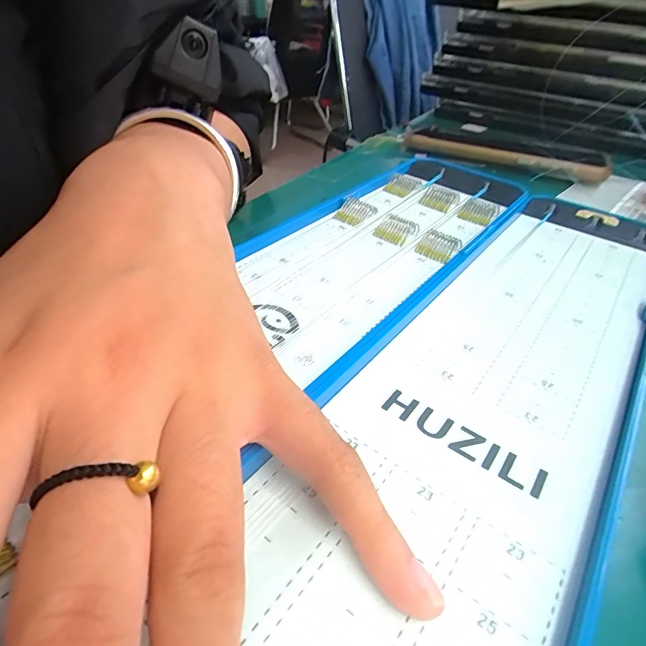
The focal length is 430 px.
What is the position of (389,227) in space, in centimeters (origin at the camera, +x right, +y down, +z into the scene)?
(3.9, -5.5, 25.0)

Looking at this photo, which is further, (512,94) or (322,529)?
(512,94)

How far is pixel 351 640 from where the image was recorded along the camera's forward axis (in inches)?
3.66

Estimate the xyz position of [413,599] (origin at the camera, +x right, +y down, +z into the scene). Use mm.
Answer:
(20, 61, 95)

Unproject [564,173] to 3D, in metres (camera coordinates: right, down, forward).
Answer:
(0.193, -0.119, 0.344)

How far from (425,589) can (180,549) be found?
0.05m

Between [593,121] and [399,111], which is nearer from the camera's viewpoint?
[593,121]

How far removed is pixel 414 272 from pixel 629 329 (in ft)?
0.33

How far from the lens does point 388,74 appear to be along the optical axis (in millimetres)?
795

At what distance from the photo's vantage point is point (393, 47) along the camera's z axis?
0.78 meters

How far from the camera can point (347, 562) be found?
10.6 cm

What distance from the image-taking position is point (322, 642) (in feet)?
0.30

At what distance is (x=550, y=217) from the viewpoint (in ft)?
0.93

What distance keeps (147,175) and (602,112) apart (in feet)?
1.67

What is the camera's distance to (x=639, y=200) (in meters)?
0.33

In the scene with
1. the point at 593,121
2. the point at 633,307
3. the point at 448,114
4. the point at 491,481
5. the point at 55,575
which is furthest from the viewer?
the point at 448,114

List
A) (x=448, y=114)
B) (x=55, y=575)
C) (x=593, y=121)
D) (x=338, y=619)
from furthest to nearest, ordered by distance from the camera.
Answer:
1. (x=448, y=114)
2. (x=593, y=121)
3. (x=338, y=619)
4. (x=55, y=575)

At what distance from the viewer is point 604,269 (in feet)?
0.76

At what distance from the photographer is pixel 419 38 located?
802mm

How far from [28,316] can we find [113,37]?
0.14m

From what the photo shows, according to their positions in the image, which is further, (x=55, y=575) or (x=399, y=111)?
(x=399, y=111)

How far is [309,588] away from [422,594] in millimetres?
26

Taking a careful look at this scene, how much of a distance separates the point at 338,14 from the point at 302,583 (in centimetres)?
82.6
